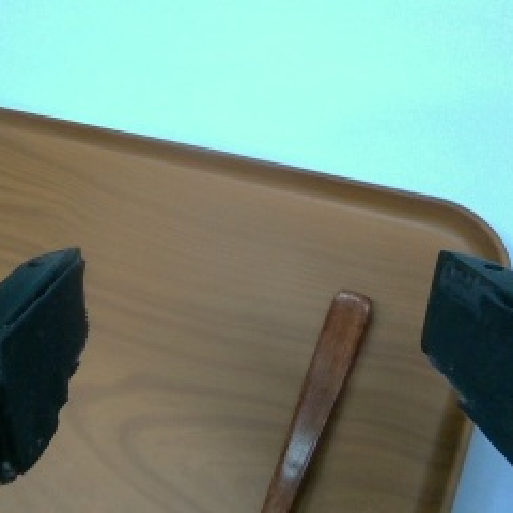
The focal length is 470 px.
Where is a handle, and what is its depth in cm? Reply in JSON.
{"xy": [317, 402], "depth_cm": 18.1}
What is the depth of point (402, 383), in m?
0.177
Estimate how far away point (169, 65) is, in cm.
32.1
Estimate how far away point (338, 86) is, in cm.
26.7
